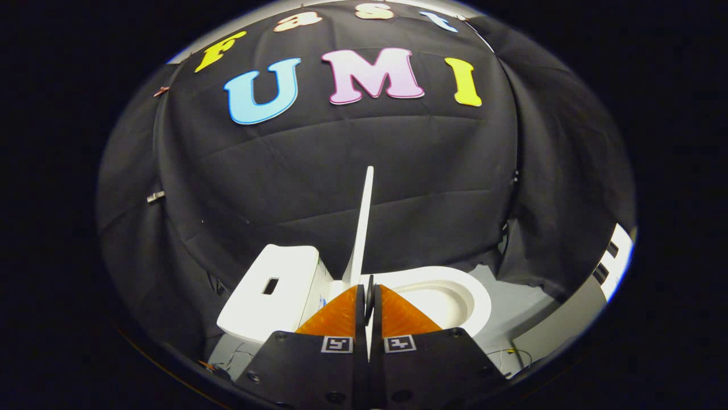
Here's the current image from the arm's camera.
**Question:** distance camera the spot at (500, 183)
I need it in centimeters.
**Answer:** 81.8 centimetres.

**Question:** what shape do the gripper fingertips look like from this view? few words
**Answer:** roughly triangular

**Question:** Could you check which is nearer to the camera, the white tank at (273, 290) or the spot at (414, 254)?
**Answer:** The white tank at (273, 290).

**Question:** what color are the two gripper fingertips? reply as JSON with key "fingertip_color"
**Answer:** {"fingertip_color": "orange"}

**Question:** Range to the spot at (240, 179), in centimeters?
**Answer:** 60.7 centimetres.

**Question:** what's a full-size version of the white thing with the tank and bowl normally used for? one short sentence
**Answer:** It's a toilet, used for disposing of human waste by flushing it away.

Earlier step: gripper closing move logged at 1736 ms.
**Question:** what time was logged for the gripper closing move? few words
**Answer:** 1736 ms

